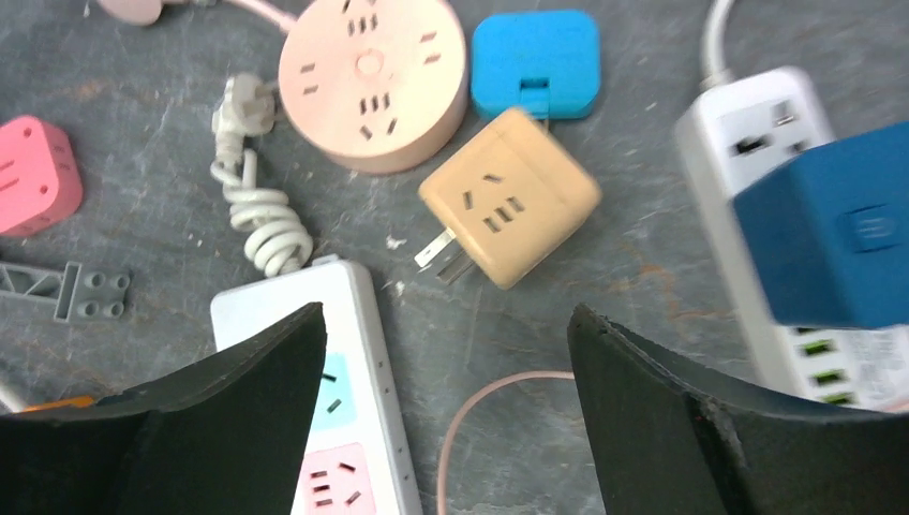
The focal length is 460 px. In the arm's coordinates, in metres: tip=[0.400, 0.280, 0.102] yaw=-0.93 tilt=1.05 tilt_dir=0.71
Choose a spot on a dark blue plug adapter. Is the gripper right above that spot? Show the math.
Dark blue plug adapter: pixel (822, 214)
Spot straight below the gripper: (472, 319)
Offset right in the image ≈ 0.118 m
Offset up in the image ≈ 0.029 m
Image right, in the arm's axes = (cos(yaw), sin(yaw)) = (cos(-0.93), sin(-0.93)) = (0.598, -0.802)
Image up, in the arm's axes = (-sin(yaw), cos(yaw)) = (0.802, 0.598)
Move = offset right × image right + offset up × image up = 0.118 × (0.598, -0.802) + 0.029 × (0.802, 0.598) = (0.094, -0.077) m
Goal = tip + move = (0.400, 0.280) + (0.094, -0.077) = (0.494, 0.203) m
Length of the move = √(0.094² + (-0.077)²) = 0.122 m
Lined up (within 0.02 m)? 0.122 ≥ 0.02, so no
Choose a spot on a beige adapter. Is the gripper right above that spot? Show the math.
Beige adapter: pixel (512, 195)
Spot straight below the gripper: (472, 319)
Offset right in the image ≈ 0.021 m
Offset up in the image ≈ 0.049 m
Image right, in the arm's axes = (cos(yaw), sin(yaw)) = (cos(-0.93), sin(-0.93)) = (0.598, -0.802)
Image up, in the arm's axes = (-sin(yaw), cos(yaw)) = (0.802, 0.598)
Move = offset right × image right + offset up × image up = 0.021 × (0.598, -0.802) + 0.049 × (0.802, 0.598) = (0.052, 0.012) m
Goal = tip + move = (0.400, 0.280) + (0.052, 0.012) = (0.452, 0.292) m
Length of the move = √(0.052² + 0.012²) = 0.053 m
Lined up (within 0.02 m)? 0.053 ≥ 0.02, so no
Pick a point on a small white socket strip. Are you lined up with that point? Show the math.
Small white socket strip: pixel (756, 120)
Spot straight below the gripper: (472, 319)
Offset right in the image ≈ 0.131 m
Offset up in the image ≈ 0.087 m
Image right, in the arm's axes = (cos(yaw), sin(yaw)) = (cos(-0.93), sin(-0.93)) = (0.598, -0.802)
Image up, in the arm's axes = (-sin(yaw), cos(yaw)) = (0.802, 0.598)
Move = offset right × image right + offset up × image up = 0.131 × (0.598, -0.802) + 0.087 × (0.802, 0.598) = (0.148, -0.053) m
Goal = tip + move = (0.400, 0.280) + (0.148, -0.053) = (0.548, 0.227) m
Length of the move = √(0.148² + (-0.053)²) = 0.157 m
Lined up (within 0.02 m)? 0.157 ≥ 0.02, so no
